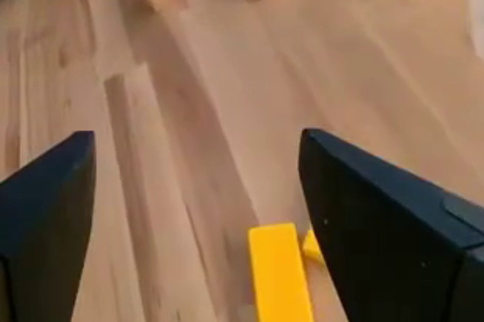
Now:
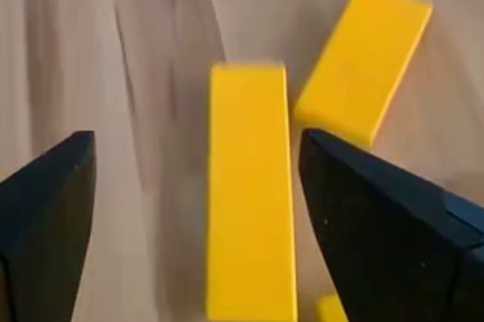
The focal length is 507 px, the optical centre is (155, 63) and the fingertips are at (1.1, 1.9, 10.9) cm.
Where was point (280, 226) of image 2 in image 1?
out of view
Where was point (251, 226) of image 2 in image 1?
out of view
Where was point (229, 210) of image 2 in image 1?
[271, 320]
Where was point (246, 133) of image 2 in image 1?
[275, 268]
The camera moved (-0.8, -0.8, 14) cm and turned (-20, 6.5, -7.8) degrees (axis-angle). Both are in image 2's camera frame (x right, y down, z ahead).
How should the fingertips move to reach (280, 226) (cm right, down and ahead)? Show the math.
Same point in image 1: out of view, so can't triangulate
Depth ≈ 16.9 cm
Right of the camera = (x − centre x) × depth / focal length = (280 − 155) × 16.9 / 507 = 4.2 cm
Down from the camera = (y − centre y) × depth / focal length = (226 − 63) × 16.9 / 507 = 5.4 cm
Offset = (right, down, depth) − fingertips = (4.2, 5.4, 16.9) − (1.1, 1.9, 10.9) = (3.1, 3.5, 6.0) cm
Between the fingers? no
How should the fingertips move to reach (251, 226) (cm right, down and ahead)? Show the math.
Same point in image 1: out of view, so can't triangulate
Depth ≈ 17.1 cm
Right of the camera = (x − centre x) × depth / focal length = (251 − 155) × 17.1 / 507 = 3.2 cm
Down from the camera = (y − centre y) × depth / focal length = (226 − 63) × 17.1 / 507 = 5.5 cm
Offset = (right, down, depth) − fingertips = (3.2, 5.5, 17.1) − (1.1, 1.9, 10.9) = (2.1, 3.6, 6.2) cm
Between the fingers? no
